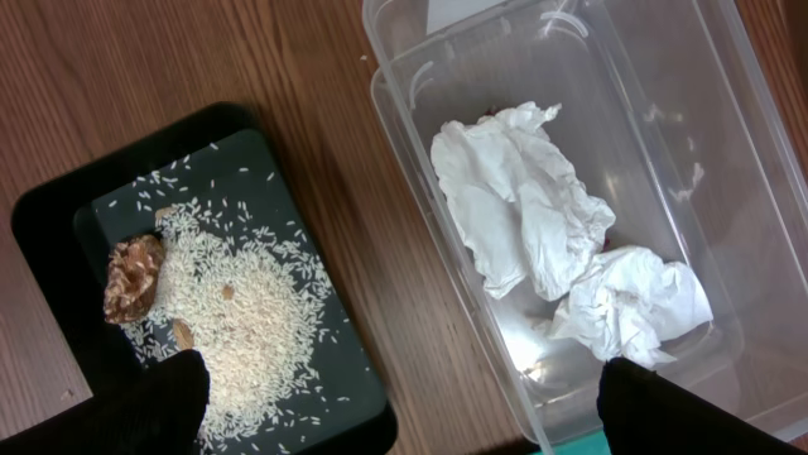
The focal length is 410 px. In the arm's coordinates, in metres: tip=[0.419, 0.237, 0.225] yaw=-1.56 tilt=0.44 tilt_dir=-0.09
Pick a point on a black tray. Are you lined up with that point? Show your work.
Black tray: at (68, 226)
Spot straight below the gripper: (391, 265)
Offset right in the image ≈ -0.248 m
Offset up in the image ≈ 0.029 m
Image right, in the arm's axes = (cos(yaw), sin(yaw)) = (cos(-1.56), sin(-1.56)) = (0.011, -1.000)
Image up, in the arm's axes = (-sin(yaw), cos(yaw)) = (1.000, 0.011)
Move = offset right · image right + offset up · image up = -0.248 · (0.011, -1.000) + 0.029 · (1.000, 0.011) = (0.026, 0.248) m
New position = tip + move = (0.419, 0.237) + (0.026, 0.248) = (0.445, 0.485) m
Distance to move = √(0.026² + 0.248²) = 0.249 m
Lined up (within 0.02 m)? 0.249 ≥ 0.02, so no
